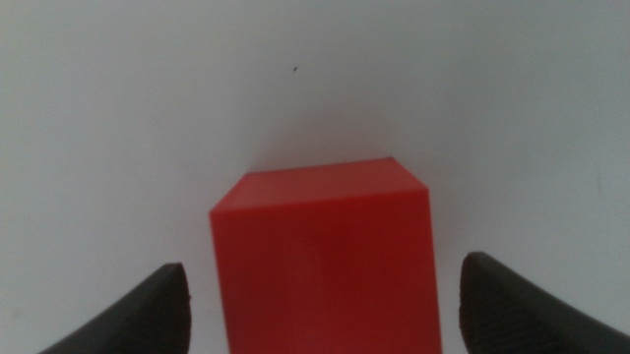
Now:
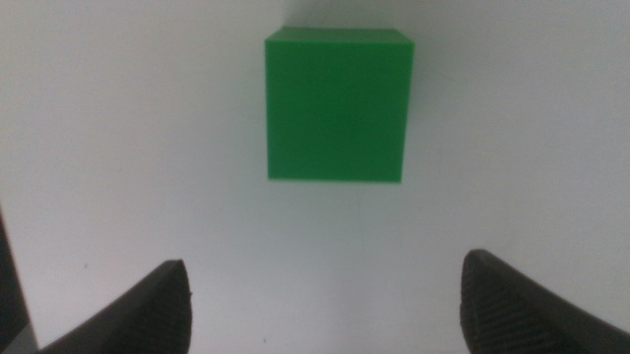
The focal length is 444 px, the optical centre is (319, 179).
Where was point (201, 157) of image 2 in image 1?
out of view
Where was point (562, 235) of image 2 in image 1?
out of view
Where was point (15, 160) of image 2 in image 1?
out of view
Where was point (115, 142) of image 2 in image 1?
out of view
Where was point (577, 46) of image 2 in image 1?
out of view
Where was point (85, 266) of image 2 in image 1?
out of view
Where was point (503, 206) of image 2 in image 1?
out of view
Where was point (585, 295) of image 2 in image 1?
out of view
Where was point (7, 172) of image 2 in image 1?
out of view
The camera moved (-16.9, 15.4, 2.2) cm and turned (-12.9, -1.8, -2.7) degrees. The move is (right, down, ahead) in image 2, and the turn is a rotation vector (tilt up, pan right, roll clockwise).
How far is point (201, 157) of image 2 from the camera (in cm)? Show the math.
In image 1: out of view, so can't triangulate
Depth ≈ 21.5 cm
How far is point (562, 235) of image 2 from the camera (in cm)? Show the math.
In image 1: out of view, so can't triangulate
Depth ≈ 22.2 cm
